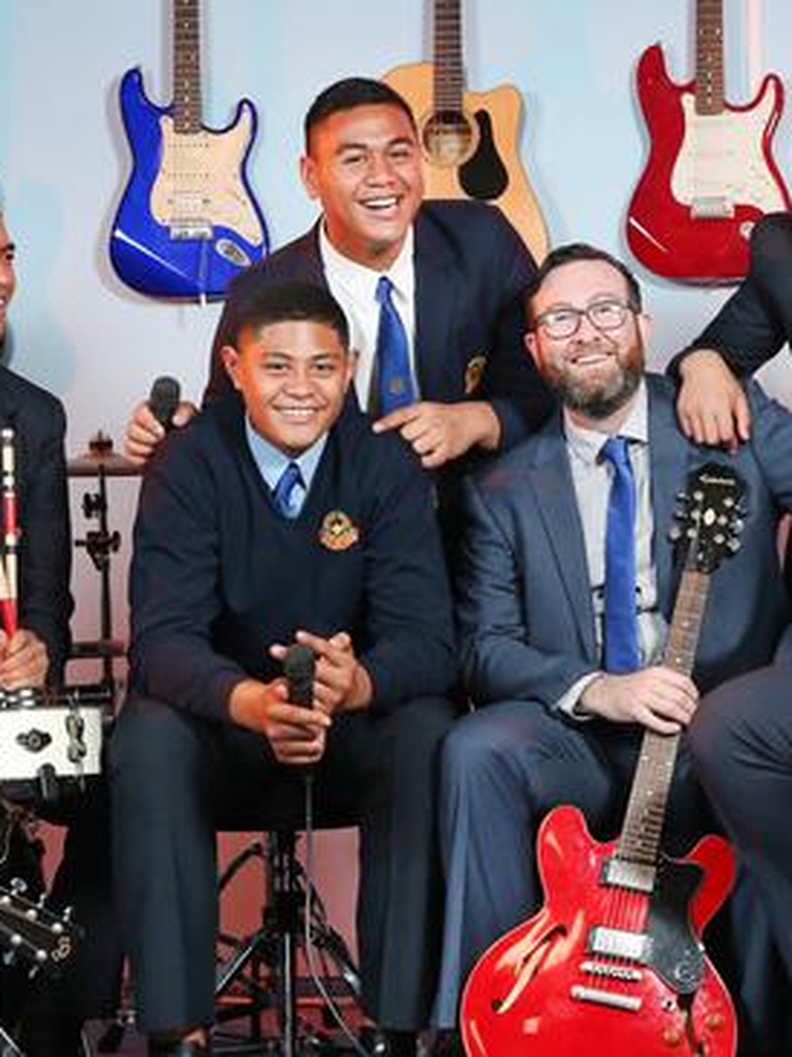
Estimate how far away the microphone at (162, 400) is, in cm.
435.5
